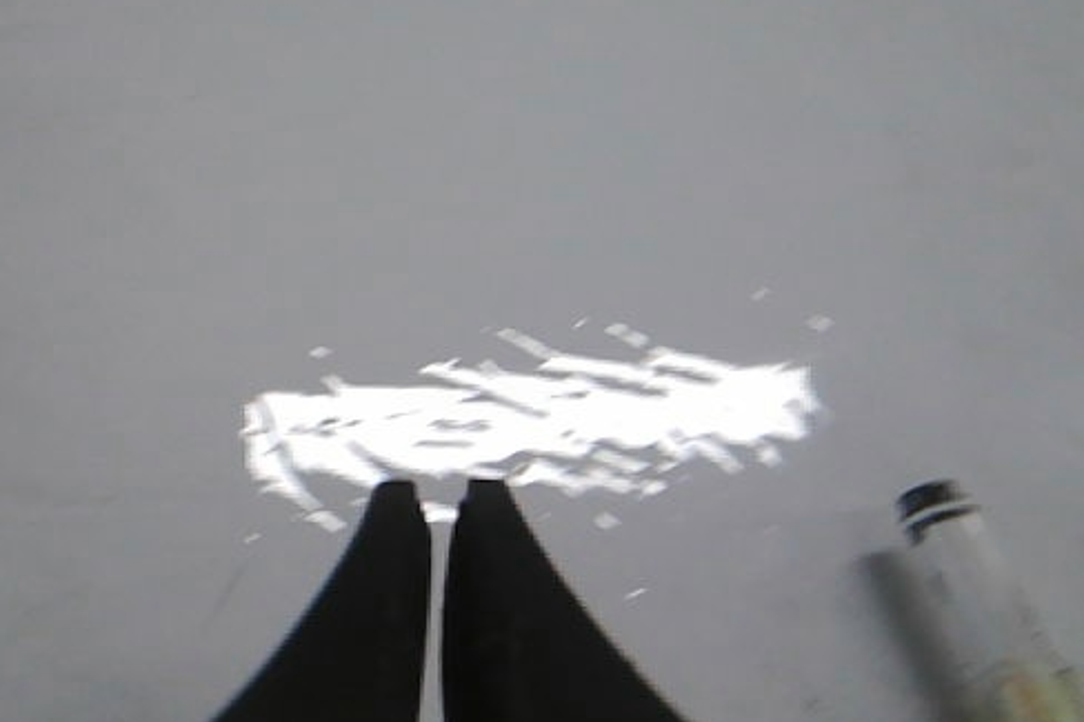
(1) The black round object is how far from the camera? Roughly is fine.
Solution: Around 243 millimetres
